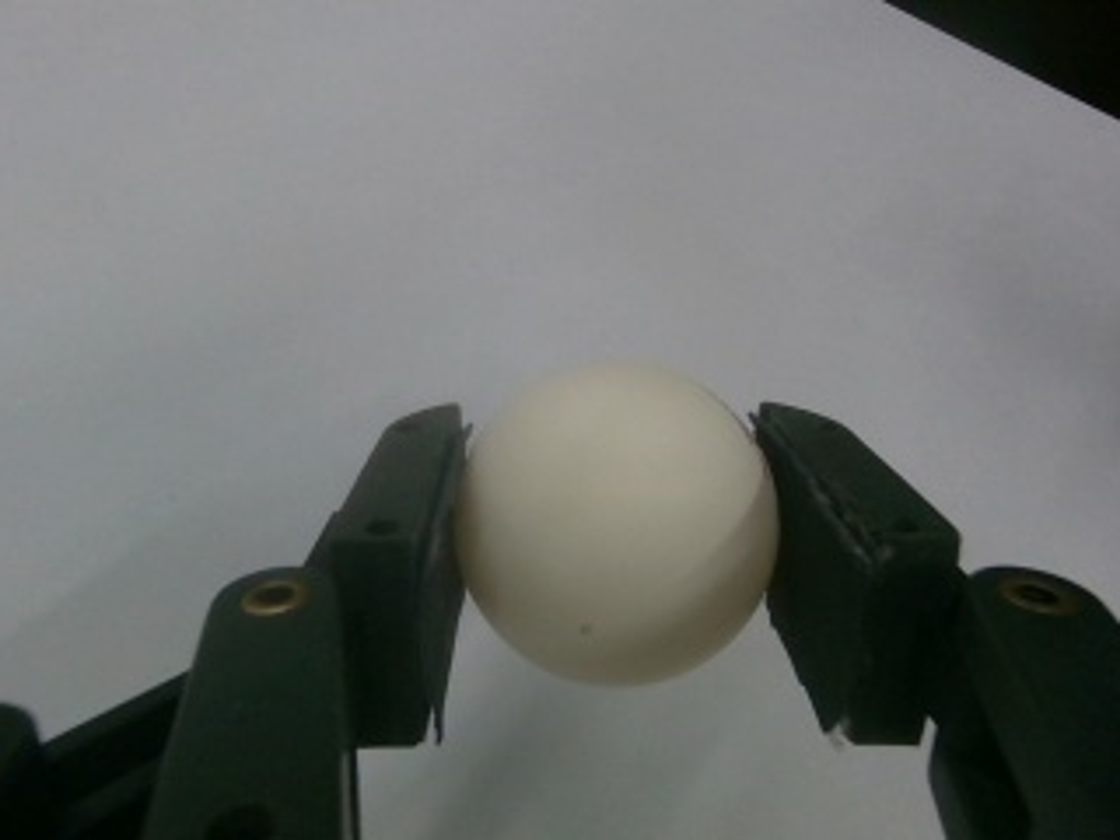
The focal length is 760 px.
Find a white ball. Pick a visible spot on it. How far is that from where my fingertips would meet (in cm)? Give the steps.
Where the fingertips would meet: at (600, 470), depth ≈ 11.4 cm
White ball: at (614, 498), depth ≈ 6.8 cm
Forward = object depth - fingertip depth = 6.8 - 11.4 = -4.6 cm
Right of the fingertips ≈ -0.3 cm
Down from the fingertips ≈ 0.0 cm
Straight-line distance = √(forward² + right² + down²) = √((-4.6)² + (-0.3)² + 0.0²) = 4.6 cm
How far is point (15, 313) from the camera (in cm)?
18.0
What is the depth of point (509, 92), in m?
0.279
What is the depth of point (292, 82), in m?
0.256
